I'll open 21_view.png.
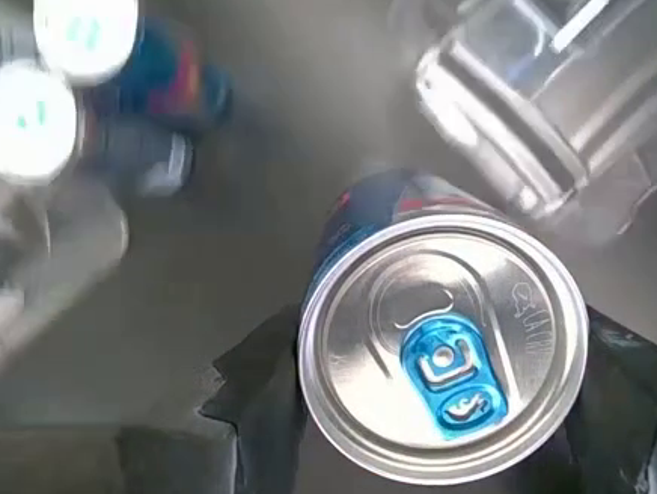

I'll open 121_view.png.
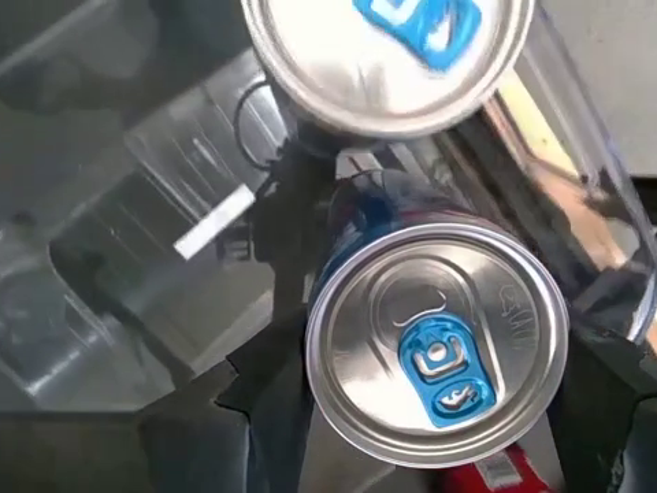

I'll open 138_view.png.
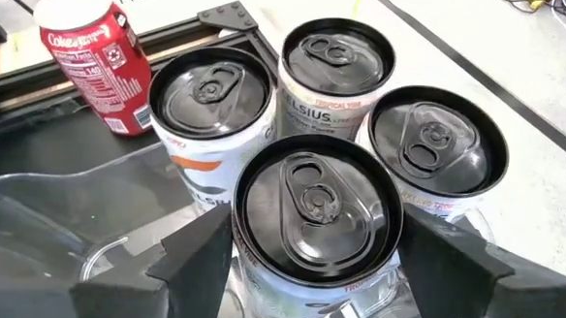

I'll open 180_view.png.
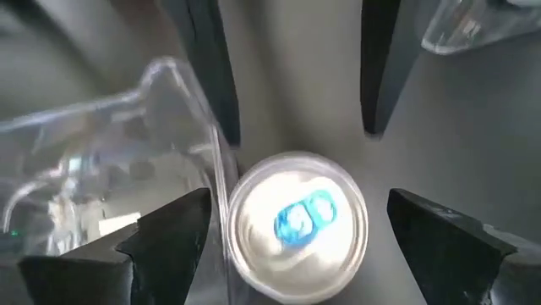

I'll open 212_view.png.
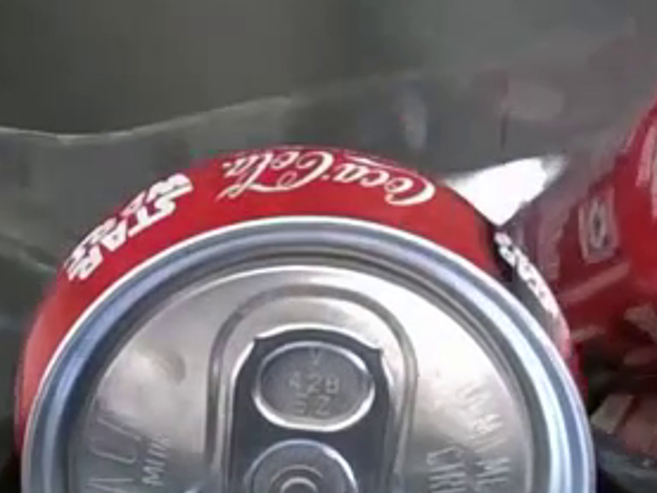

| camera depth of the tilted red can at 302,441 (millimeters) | 78 |
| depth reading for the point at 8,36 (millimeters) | 299 |
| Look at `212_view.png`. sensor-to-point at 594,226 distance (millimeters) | 183 |
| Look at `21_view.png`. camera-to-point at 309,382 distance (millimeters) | 85 |
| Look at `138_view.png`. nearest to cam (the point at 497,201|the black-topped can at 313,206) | black-topped can at 313,206 |
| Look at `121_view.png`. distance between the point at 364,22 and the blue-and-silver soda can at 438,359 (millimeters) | 61 |
